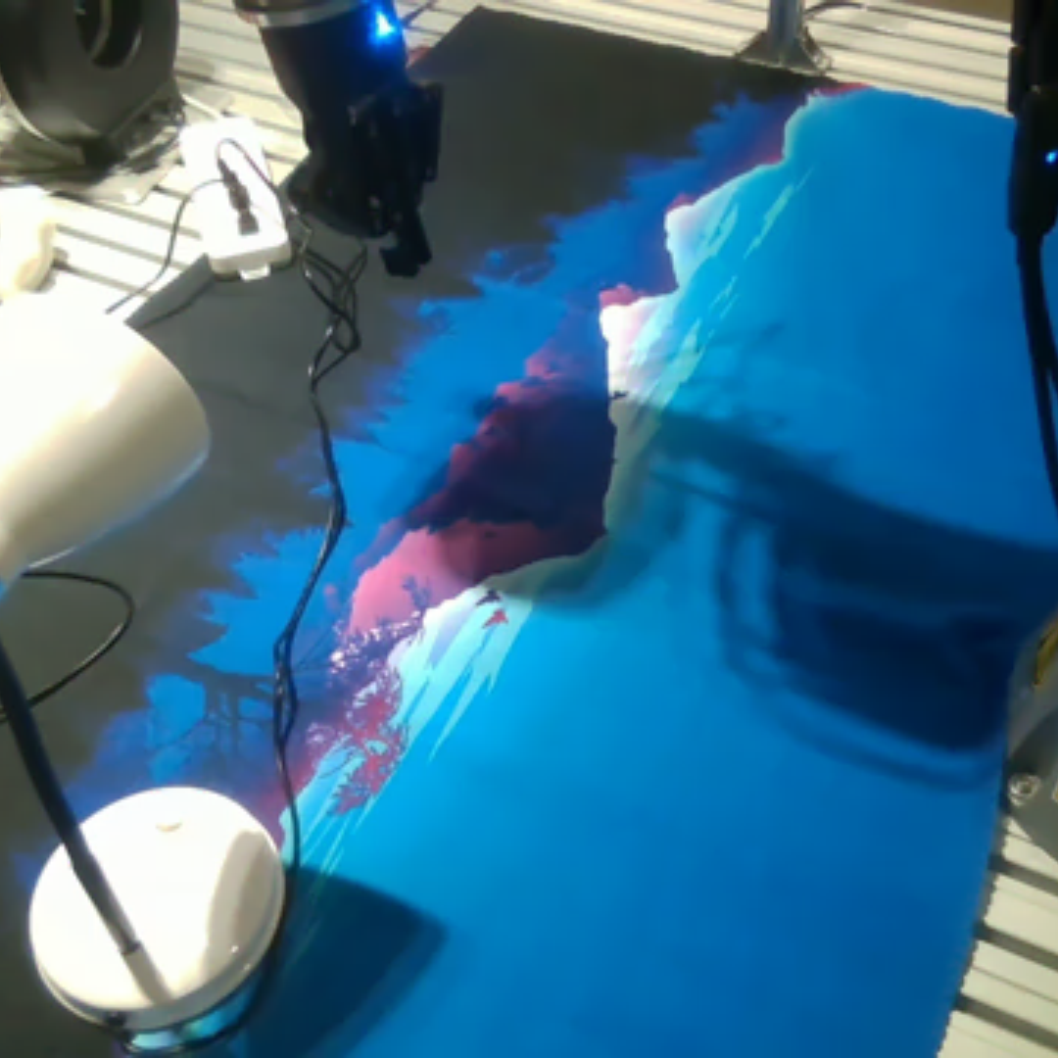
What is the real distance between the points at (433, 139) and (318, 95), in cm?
10.3
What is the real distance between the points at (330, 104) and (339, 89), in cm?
1.0
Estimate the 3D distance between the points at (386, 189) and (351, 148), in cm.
3.5
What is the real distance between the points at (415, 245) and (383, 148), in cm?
8.2
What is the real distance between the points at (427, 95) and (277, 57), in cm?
11.1
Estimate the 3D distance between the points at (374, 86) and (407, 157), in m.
0.07
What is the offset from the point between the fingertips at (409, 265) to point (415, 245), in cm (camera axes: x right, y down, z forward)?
0.4, -1.2, -0.5
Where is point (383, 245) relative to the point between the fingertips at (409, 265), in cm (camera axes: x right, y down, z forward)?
-1.2, -0.6, -3.2
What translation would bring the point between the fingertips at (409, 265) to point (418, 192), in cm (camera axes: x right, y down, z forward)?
0.9, -3.9, -2.9
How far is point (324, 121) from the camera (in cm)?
73.9
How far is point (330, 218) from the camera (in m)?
0.77
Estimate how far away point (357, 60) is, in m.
0.72
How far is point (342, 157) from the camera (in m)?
0.75
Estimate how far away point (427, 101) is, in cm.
80.9
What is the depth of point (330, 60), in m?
0.71
